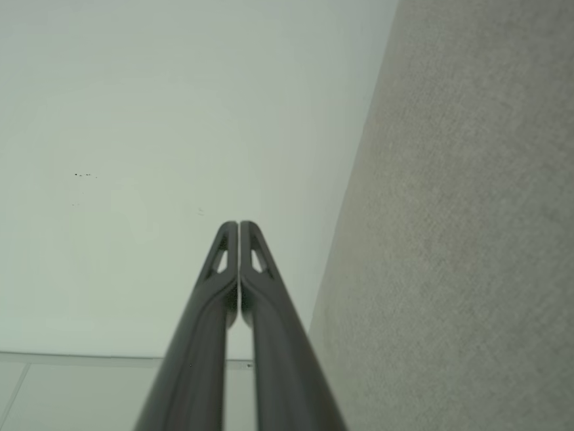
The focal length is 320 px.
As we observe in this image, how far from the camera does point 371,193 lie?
36.1 cm

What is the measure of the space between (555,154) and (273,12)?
0.48 m

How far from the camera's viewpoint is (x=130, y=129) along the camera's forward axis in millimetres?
593

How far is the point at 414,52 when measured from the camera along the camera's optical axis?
0.28 metres

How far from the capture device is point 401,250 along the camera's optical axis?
28.9cm

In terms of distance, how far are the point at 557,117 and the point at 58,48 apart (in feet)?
2.20

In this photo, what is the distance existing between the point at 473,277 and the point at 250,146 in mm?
503

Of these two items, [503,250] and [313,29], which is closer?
[503,250]

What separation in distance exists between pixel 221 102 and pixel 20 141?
39.8cm

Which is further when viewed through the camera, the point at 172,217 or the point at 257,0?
the point at 172,217

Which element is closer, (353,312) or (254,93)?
(353,312)

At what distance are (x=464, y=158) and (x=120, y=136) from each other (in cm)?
59.1

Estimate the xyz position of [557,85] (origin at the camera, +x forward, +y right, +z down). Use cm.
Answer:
(16.0, 12.2, -5.9)

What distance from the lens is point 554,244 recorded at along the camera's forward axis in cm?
16.2

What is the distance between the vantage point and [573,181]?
0.15 metres

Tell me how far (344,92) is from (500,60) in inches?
16.91

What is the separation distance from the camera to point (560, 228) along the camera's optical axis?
0.16 metres

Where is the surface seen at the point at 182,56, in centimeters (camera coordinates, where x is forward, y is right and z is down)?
(53.3, -18.1, -27.7)

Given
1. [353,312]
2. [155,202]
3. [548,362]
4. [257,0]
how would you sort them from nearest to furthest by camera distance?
1. [548,362]
2. [353,312]
3. [257,0]
4. [155,202]

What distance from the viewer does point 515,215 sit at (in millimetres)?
181

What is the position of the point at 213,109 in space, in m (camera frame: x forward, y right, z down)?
(0.590, -0.138, -0.200)

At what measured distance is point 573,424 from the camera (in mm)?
151

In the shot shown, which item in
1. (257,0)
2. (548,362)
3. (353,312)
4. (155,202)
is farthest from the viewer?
(155,202)
